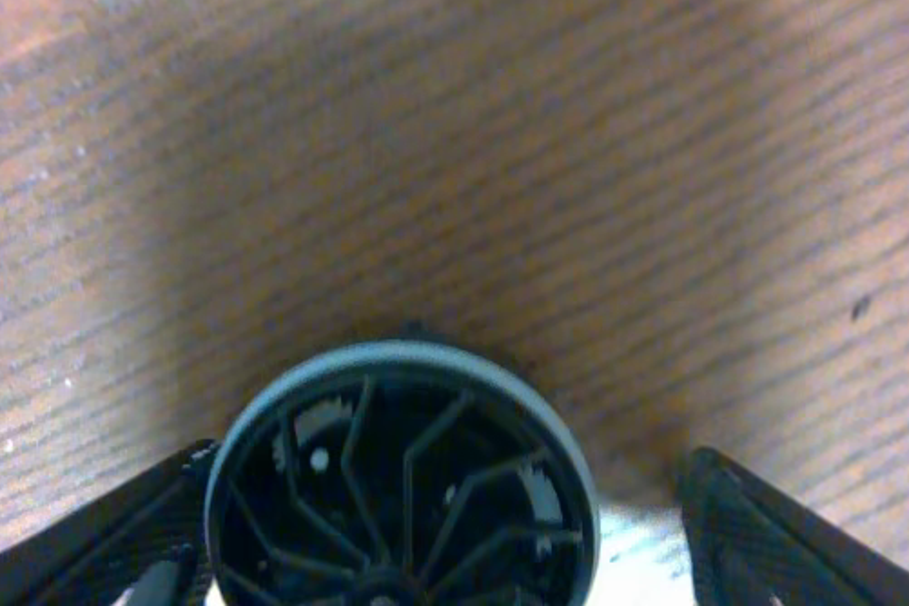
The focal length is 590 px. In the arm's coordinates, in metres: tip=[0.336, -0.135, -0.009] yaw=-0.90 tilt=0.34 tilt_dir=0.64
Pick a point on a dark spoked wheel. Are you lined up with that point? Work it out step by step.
Dark spoked wheel: pixel (403, 490)
Going straight down, the gripper lands at: (450, 493)
Offset right in the picture ≈ -0.006 m
Offset up in the picture ≈ 0.010 m
Picture right, in the arm's axes = (cos(yaw), sin(yaw)) = (cos(-0.90), sin(-0.90)) = (0.622, -0.783)
Picture up, in the arm's axes = (-sin(yaw), cos(yaw)) = (0.783, 0.622)
Move = offset right × picture right + offset up × picture up = -0.006 × (0.622, -0.783) + 0.010 × (0.783, 0.622) = (0.004, 0.011) m
New position = tip + move = (0.336, -0.135) + (0.004, 0.011) = (0.340, -0.124) m
Length of the move = √(0.004² + 0.011²) = 0.012 m
Lined up (within 0.02 m)? 0.012 < 0.02, so yes
